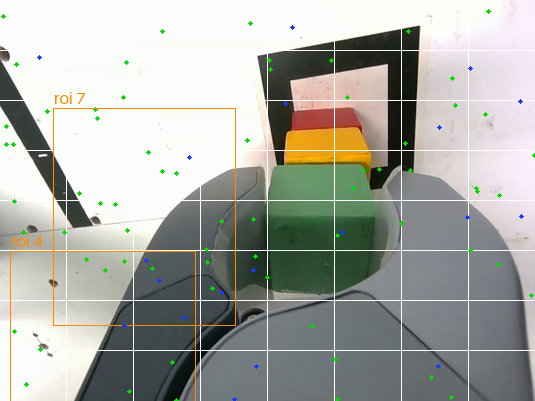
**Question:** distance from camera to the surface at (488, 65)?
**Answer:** 199 mm.

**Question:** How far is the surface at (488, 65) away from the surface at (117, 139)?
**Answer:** 253 mm.

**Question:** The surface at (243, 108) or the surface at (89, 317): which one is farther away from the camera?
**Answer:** The surface at (89, 317).

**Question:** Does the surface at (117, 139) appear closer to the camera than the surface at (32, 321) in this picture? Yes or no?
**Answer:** Yes.

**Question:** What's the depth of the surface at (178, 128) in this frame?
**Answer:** 234 mm.

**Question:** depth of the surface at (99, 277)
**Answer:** 318 mm.

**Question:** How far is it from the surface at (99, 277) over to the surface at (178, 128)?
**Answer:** 183 mm.

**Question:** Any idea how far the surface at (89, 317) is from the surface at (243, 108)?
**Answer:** 289 mm.

